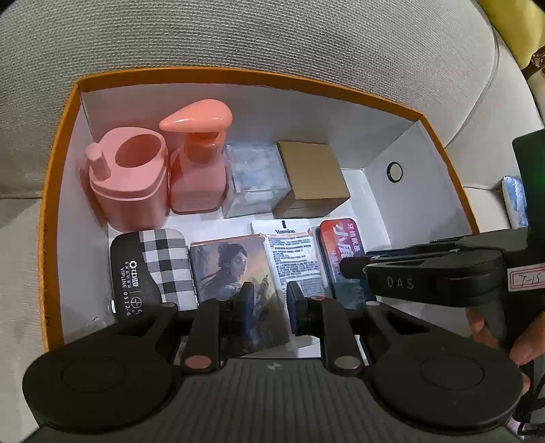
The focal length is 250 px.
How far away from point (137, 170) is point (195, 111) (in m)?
0.05

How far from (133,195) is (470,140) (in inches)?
18.05

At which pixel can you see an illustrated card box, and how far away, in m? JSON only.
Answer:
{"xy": [225, 269], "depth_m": 0.175}

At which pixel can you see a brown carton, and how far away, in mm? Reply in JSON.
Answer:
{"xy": [313, 177], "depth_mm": 207}

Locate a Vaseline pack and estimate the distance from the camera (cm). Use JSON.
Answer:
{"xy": [293, 259], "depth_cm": 20.5}

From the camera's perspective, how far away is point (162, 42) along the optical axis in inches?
4.42

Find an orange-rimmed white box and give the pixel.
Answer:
(65,143)

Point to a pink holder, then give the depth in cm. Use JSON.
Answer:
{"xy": [129, 184], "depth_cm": 12.6}

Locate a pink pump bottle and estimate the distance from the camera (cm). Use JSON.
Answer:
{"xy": [198, 170], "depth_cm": 16.1}

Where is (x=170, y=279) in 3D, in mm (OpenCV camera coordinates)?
(-71, 35, 159)

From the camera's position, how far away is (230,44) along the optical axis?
13.0 cm

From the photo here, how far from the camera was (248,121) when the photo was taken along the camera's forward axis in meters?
0.17

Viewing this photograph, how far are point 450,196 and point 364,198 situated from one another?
4.11 inches

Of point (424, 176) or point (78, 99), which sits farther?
point (424, 176)

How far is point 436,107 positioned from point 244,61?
0.23 metres

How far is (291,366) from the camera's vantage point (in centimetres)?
6.0

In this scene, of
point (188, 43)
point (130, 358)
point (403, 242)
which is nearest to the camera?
point (130, 358)

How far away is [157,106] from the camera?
5.19 inches

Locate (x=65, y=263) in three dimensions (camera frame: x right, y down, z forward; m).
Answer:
(-0.092, 0.015, 0.082)

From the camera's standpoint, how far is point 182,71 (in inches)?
4.66

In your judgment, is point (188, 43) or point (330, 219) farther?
point (330, 219)

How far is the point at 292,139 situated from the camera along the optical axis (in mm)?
211

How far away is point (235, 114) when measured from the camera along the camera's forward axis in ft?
0.54
